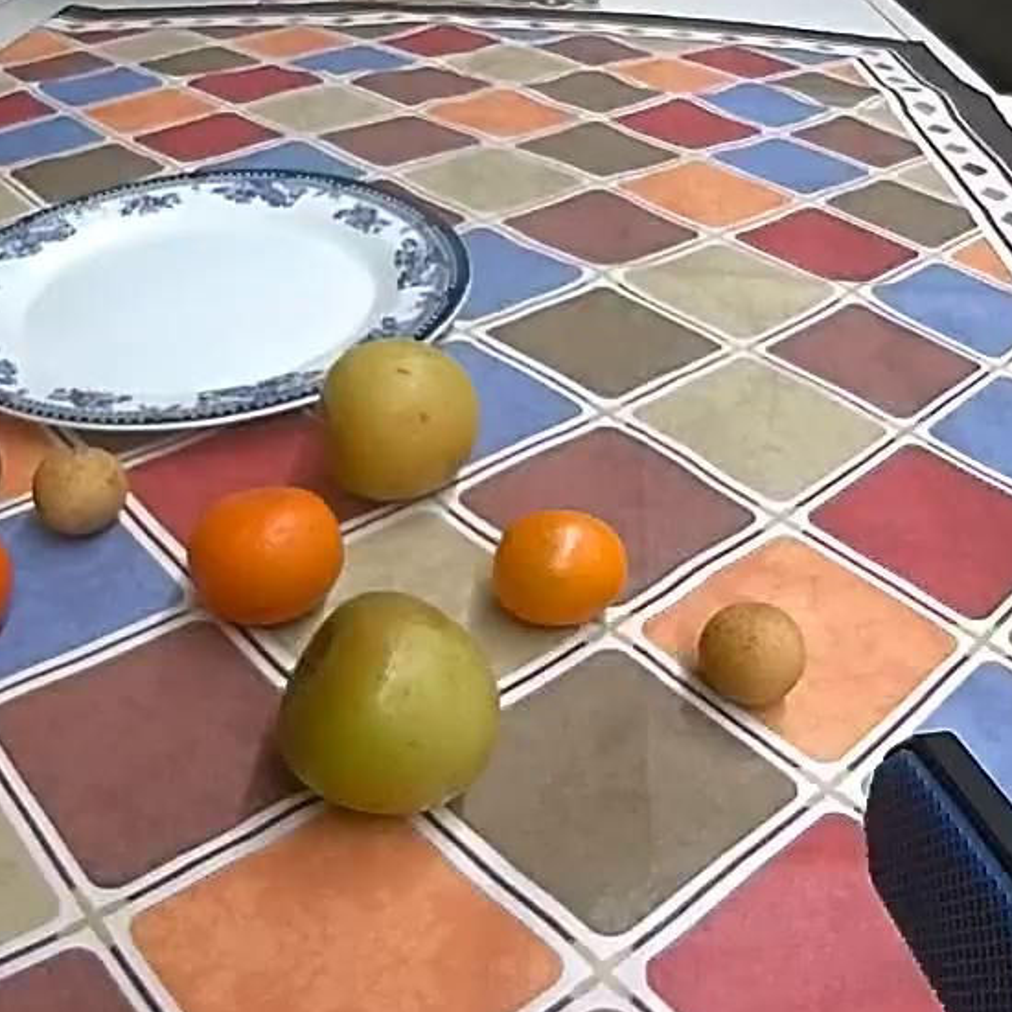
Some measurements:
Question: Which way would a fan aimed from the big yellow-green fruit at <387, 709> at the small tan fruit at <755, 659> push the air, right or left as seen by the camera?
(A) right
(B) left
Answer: A

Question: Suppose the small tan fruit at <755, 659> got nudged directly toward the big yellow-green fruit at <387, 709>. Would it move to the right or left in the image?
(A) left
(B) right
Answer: A

